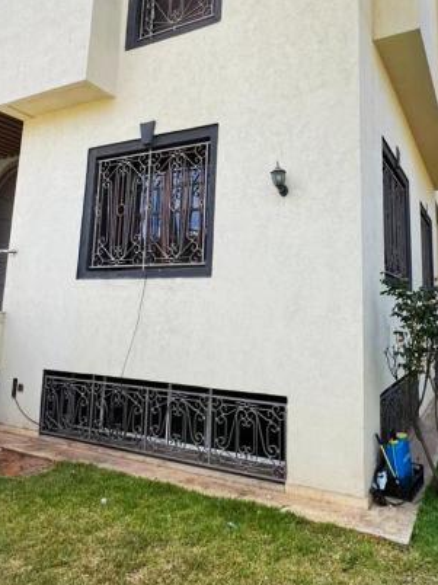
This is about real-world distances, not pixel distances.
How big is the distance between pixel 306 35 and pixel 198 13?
5.94 feet

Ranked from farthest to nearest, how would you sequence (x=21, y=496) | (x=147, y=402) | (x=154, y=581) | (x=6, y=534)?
(x=147, y=402), (x=21, y=496), (x=6, y=534), (x=154, y=581)

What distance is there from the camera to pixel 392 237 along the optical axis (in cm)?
601

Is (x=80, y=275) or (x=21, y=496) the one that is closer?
(x=21, y=496)

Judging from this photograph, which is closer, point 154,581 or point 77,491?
point 154,581

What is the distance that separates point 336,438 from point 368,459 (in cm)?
35

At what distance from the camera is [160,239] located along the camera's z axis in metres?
5.76

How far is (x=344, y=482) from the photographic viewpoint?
14.1 feet

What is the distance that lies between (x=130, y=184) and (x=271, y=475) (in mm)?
3860

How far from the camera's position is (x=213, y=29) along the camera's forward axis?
209 inches

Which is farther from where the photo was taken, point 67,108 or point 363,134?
point 67,108

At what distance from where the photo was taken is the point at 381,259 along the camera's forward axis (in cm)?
509

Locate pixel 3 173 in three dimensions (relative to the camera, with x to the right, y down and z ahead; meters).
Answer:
(-4.14, -2.37, 9.26)

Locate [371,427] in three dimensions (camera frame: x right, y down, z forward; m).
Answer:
(1.46, 1.24, 4.40)

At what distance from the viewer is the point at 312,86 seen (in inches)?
178

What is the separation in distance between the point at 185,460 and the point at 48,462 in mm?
1569

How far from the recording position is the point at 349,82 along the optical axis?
430 cm

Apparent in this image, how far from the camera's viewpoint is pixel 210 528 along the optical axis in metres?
3.87

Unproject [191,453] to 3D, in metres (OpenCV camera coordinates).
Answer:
(-0.27, 1.74, 5.40)

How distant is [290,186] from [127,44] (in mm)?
3395

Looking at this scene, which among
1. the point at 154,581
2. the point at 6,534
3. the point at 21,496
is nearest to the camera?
the point at 154,581

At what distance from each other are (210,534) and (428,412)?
5365 millimetres

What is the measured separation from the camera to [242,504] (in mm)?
4306
